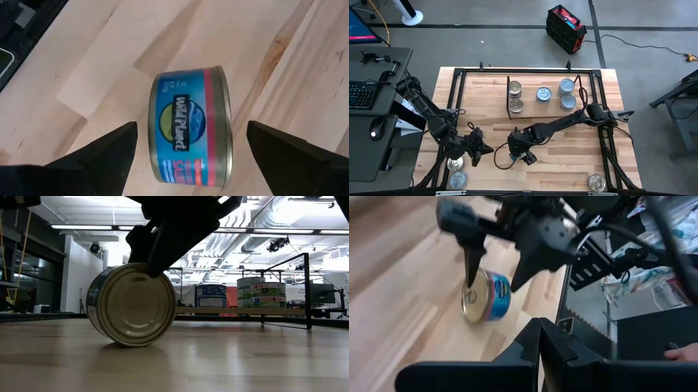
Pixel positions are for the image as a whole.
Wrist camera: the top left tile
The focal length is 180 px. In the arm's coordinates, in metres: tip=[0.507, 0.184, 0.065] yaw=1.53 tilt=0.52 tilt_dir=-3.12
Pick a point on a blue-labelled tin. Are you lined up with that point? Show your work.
Blue-labelled tin: at (187, 128)
Going straight down, the gripper lands at: (194, 128)
Gap right in the picture ≈ -0.005 m
Gap up in the picture ≈ 0.001 m
Picture right, in the arm's axes = (cos(yaw), sin(yaw)) = (cos(1.53), sin(1.53)) = (0.041, 0.999)
Picture up, in the arm's axes = (-sin(yaw), cos(yaw)) = (-0.999, 0.041)
Move = gap right × picture right + gap up × picture up = -0.005 × (0.041, 0.999) + 0.001 × (-0.999, 0.041) = (-0.001, -0.005) m
Target = tip + move = (0.507, 0.184) + (-0.001, -0.005) = (0.506, 0.179) m
Length of the move = √((-0.001)² + (-0.005)²) = 0.005 m
Lined up (within 0.02 m)? 0.005 < 0.02, so yes
